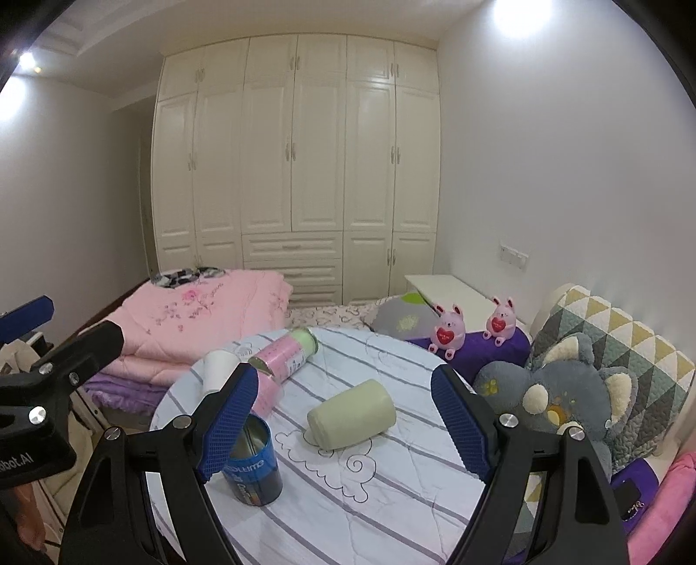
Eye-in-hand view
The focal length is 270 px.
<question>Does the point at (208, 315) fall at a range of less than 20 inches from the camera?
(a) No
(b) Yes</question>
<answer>a</answer>
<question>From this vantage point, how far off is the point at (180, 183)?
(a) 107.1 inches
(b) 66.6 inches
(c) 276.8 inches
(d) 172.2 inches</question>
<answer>b</answer>
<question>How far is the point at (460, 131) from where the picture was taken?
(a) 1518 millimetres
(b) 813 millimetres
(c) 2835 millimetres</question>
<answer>a</answer>
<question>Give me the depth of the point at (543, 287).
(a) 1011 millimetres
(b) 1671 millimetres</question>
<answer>a</answer>
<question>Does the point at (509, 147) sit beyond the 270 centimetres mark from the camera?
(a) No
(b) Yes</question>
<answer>a</answer>
